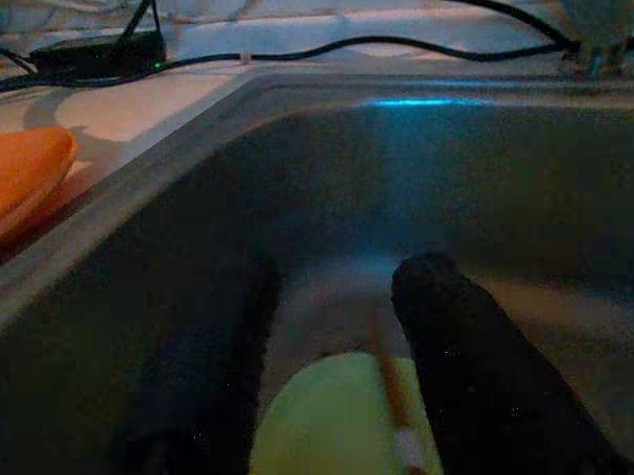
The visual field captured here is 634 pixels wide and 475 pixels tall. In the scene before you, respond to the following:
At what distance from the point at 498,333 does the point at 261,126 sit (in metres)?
0.259

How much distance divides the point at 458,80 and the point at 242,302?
0.293 meters

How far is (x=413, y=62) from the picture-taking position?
1.158 feet

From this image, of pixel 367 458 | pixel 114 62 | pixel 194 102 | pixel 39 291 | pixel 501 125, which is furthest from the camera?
pixel 114 62

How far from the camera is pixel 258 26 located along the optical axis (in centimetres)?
40.4

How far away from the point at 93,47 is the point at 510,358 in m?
0.492

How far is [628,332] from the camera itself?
314 mm

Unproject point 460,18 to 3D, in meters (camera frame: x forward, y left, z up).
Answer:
(0.334, -0.115, 0.177)

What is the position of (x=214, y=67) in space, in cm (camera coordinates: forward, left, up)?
(40.8, 10.2, 16.9)

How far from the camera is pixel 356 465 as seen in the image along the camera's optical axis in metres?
0.244

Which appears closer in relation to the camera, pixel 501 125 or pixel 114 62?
pixel 501 125

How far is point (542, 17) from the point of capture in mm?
311

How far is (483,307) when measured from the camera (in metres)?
0.075

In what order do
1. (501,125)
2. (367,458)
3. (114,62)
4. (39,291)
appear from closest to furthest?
(39,291) < (367,458) < (501,125) < (114,62)

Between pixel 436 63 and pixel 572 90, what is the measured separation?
0.109 meters

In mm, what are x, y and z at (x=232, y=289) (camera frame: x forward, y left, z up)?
(80, 16, -10)

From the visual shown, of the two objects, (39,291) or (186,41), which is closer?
(39,291)

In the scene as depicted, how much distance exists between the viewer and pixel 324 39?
389 mm

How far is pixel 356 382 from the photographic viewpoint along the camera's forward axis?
0.291 metres

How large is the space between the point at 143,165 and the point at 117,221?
5.9 cm

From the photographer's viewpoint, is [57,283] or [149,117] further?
[149,117]

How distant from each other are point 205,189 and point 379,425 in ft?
0.610

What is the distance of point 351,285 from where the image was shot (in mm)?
373
